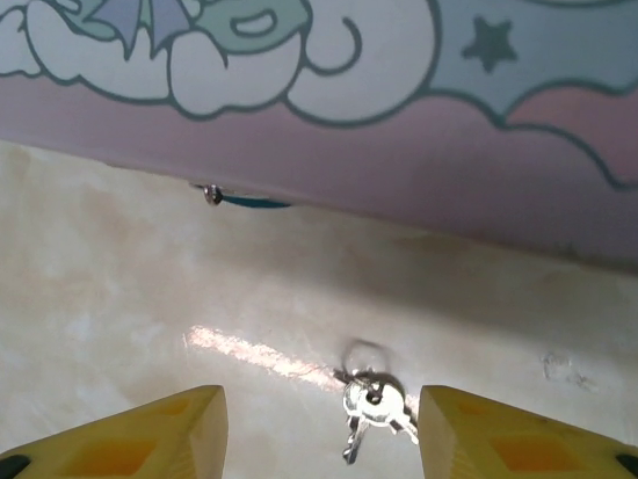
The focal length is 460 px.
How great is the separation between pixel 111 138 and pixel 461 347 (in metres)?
0.106

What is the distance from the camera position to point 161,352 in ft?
0.523

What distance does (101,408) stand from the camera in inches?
6.73

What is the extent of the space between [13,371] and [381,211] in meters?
0.188

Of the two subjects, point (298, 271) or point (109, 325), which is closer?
point (298, 271)

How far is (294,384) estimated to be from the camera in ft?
0.482

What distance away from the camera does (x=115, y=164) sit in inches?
2.68

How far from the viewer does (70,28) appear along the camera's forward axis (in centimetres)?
6.5

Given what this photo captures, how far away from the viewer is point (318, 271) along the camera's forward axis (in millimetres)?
139

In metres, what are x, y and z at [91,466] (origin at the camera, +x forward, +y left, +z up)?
(0.069, 0.035, -0.035)

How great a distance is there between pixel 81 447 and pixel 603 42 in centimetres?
8.6

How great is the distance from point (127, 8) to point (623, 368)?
0.137m

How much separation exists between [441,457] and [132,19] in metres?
0.084

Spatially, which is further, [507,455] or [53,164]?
[53,164]

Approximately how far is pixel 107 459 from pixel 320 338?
0.254 feet

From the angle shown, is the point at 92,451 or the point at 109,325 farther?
the point at 109,325

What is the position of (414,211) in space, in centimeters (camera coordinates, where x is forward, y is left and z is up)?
(5.5, -1.2, 0.3)

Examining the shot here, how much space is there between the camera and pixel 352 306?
138 mm

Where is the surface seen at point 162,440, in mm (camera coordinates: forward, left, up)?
(69, 24, -31)

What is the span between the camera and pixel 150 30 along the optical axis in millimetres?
61

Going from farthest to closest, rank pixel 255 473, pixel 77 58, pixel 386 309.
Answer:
1. pixel 255 473
2. pixel 386 309
3. pixel 77 58

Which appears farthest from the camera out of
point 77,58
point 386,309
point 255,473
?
point 255,473

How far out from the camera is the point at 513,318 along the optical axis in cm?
12.5
